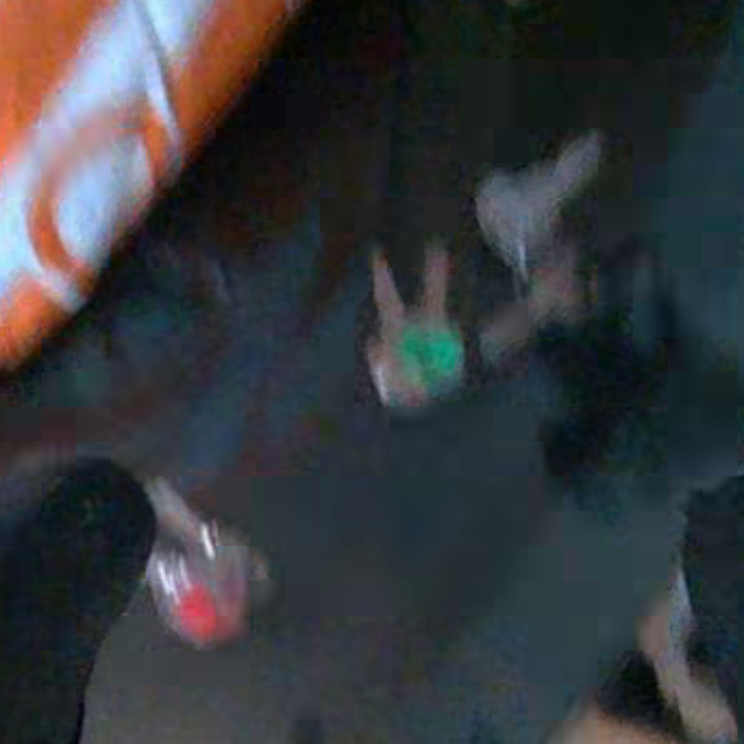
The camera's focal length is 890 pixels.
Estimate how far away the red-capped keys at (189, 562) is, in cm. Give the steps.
Physical size ≈ 3.1 cm
Opposite edges: (157, 609), (217, 523)
Size in the image = √((217 − 157)² + (609 − 523)²) = 105 px
Depth = focal length × physical size / size in the image = 890 × 3.1 / 105 = 26.3 cm
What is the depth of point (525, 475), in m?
0.27
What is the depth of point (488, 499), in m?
0.27
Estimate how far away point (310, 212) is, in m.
0.30
